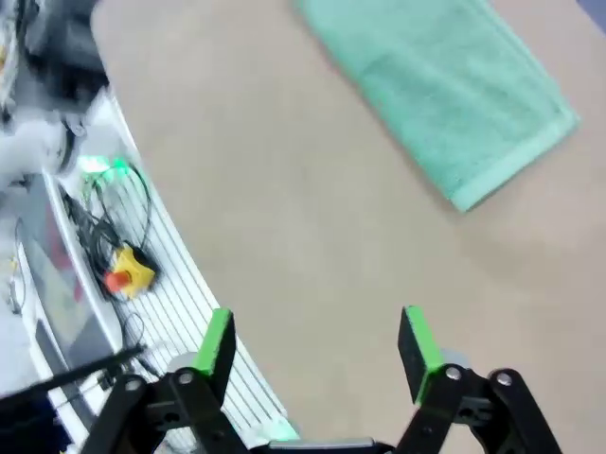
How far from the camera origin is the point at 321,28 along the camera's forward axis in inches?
14.00

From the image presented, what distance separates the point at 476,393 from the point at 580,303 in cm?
28.6

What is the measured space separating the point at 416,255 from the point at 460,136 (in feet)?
0.423

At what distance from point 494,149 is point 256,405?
1.908ft

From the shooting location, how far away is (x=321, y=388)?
0.384m

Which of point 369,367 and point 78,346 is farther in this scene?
point 78,346

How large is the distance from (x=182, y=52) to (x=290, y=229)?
0.319 m

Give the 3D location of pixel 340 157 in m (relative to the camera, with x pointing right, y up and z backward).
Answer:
(0.038, 0.083, -0.360)

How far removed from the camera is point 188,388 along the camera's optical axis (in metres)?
0.094

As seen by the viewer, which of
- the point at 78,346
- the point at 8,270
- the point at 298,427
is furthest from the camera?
the point at 8,270

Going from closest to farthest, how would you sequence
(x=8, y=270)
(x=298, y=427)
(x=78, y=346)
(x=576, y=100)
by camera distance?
(x=576, y=100)
(x=298, y=427)
(x=78, y=346)
(x=8, y=270)

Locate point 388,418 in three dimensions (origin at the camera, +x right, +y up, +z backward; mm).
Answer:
(98, -214, -351)

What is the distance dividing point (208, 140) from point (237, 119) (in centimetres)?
5.0

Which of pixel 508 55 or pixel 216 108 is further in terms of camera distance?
pixel 216 108

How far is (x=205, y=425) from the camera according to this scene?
0.080 metres

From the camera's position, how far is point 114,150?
0.681 meters

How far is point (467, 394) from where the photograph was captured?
0.293 ft

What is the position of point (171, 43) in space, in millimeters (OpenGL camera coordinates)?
(-207, 299, -450)

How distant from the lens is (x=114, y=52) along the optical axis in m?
0.511

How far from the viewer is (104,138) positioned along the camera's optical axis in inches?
25.85

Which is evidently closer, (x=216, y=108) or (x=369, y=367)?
(x=369, y=367)

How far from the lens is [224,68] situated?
412 millimetres

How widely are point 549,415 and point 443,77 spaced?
0.388 m
